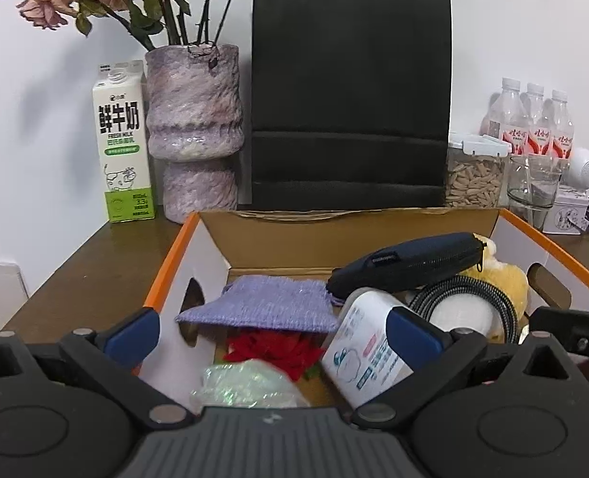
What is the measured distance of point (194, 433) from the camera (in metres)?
0.05

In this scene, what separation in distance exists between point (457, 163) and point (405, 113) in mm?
105

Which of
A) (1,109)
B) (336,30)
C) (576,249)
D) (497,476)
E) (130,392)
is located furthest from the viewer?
(1,109)

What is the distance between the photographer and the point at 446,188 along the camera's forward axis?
0.46 m

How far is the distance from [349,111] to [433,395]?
404 mm

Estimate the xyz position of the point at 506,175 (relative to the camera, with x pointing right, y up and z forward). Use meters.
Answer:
(0.317, 0.090, 0.457)

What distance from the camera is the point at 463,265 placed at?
0.769 ft

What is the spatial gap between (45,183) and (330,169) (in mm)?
543

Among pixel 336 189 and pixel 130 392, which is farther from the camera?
pixel 336 189

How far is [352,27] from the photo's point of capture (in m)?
0.38

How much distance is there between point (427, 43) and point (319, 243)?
0.932ft

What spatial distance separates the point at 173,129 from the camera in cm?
40.9

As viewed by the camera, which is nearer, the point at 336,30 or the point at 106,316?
the point at 106,316

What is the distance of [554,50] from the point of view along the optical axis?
461 mm

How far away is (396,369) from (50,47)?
697mm

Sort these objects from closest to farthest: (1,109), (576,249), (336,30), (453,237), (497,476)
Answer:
1. (497,476)
2. (453,237)
3. (336,30)
4. (576,249)
5. (1,109)

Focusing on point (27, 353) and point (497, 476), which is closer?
point (497, 476)

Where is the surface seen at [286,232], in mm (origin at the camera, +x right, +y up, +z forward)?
(-8, 7, 347)

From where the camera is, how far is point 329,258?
36.3 cm

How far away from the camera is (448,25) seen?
35.6 cm

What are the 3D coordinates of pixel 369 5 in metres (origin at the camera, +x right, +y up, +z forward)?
(0.097, 0.285, 0.365)

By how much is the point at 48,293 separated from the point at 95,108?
10.29 inches

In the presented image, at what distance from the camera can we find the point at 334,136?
0.43 meters
